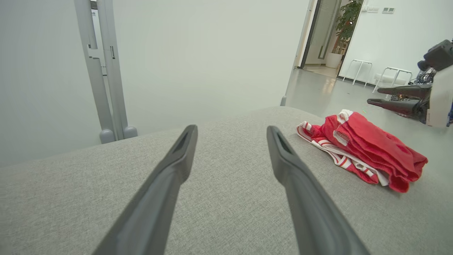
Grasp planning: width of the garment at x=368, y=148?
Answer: 4.0 inches
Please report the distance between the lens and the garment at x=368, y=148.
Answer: 11.4 inches
